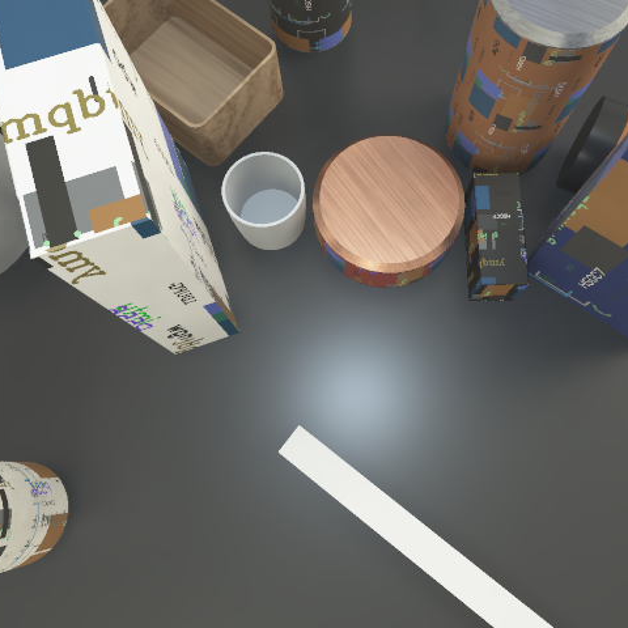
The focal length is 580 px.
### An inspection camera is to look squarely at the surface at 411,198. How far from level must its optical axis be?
90°

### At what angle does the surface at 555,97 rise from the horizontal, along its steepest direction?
90°

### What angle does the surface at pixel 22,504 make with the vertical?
0°

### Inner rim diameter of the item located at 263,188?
42 millimetres

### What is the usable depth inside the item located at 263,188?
37 millimetres

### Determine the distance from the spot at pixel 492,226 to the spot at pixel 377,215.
63 millimetres

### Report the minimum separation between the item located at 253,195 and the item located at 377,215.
4 millimetres

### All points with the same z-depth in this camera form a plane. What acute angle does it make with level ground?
15°

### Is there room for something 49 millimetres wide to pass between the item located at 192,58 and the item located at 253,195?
no

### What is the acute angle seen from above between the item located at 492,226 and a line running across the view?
90°

